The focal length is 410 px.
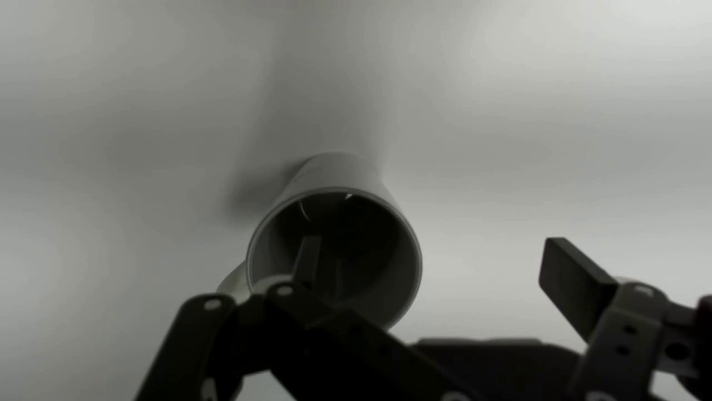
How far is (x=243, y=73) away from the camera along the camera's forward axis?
0.904 feet

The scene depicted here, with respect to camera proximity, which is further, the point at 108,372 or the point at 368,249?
the point at 108,372

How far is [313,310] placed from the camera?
10.6 cm

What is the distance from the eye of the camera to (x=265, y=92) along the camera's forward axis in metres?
0.28

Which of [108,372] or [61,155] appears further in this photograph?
[108,372]

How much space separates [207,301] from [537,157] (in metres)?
0.27

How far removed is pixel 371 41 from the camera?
273 millimetres

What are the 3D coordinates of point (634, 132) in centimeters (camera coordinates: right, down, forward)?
(20.3, -5.1, 30.0)

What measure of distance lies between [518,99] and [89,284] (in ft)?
1.16

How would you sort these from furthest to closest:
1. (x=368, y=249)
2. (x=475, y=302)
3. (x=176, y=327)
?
1. (x=475, y=302)
2. (x=368, y=249)
3. (x=176, y=327)

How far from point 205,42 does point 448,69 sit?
0.535 ft

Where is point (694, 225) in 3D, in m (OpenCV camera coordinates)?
(0.269, 0.019, 0.327)

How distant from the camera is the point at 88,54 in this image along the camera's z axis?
0.881ft

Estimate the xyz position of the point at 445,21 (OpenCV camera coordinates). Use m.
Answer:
(0.058, -0.119, 0.271)

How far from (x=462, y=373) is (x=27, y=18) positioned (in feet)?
1.08

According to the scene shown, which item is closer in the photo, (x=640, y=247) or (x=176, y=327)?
(x=176, y=327)

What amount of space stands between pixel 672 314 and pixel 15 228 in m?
0.39

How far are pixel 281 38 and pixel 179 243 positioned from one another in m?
0.17

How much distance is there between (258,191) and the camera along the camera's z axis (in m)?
0.30

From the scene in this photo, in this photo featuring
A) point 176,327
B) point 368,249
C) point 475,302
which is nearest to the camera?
point 176,327

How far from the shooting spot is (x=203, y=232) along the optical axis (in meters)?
0.31

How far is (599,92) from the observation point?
0.29m

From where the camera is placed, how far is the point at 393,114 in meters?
0.29
